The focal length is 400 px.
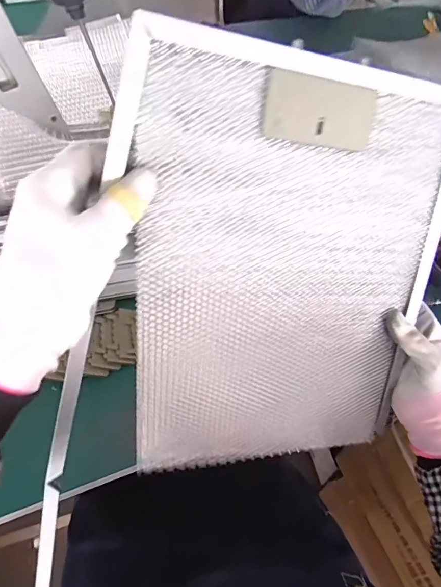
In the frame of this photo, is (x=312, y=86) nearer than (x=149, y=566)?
Yes

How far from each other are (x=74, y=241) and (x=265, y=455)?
0.28 meters

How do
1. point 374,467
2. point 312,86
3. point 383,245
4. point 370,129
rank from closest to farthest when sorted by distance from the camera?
point 312,86 < point 370,129 < point 383,245 < point 374,467

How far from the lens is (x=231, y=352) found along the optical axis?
13.42 inches

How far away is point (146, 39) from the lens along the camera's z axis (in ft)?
0.81

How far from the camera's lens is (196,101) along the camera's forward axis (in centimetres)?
27.2

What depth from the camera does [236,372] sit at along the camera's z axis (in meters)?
0.35

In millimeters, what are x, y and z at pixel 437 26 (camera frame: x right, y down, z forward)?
(647, -785, 1217)

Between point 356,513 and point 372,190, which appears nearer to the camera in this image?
point 372,190

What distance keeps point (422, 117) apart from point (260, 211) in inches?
5.87

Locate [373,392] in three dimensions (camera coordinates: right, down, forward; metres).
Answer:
(0.165, 0.106, 0.407)

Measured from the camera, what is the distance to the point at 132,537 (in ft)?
1.73

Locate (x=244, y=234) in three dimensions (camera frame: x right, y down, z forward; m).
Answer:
(0.020, -0.044, 0.310)

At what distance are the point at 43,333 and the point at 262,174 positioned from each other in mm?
183

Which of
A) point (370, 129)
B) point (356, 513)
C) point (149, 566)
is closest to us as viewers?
point (370, 129)

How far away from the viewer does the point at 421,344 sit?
0.36 metres

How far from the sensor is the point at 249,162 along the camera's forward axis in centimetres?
29.5

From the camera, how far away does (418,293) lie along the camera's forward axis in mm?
371

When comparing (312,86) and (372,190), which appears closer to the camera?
(312,86)

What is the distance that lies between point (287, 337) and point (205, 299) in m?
0.09

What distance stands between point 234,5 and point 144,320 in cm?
159.6

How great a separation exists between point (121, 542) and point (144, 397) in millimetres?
331

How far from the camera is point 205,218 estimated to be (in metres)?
0.30
